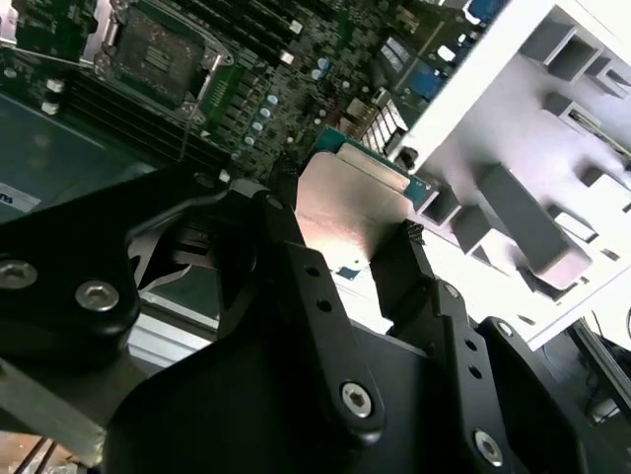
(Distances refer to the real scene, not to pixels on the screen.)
Point (x=91, y=365) lies at a distance from point (x=560, y=154) of about 41 centimeters.
Of point (x=605, y=328) and point (x=560, y=154), the more remote from the camera is point (x=605, y=328).
The real-world distance between point (x=372, y=18) and point (x=605, y=328) is approximately 168 centimeters.
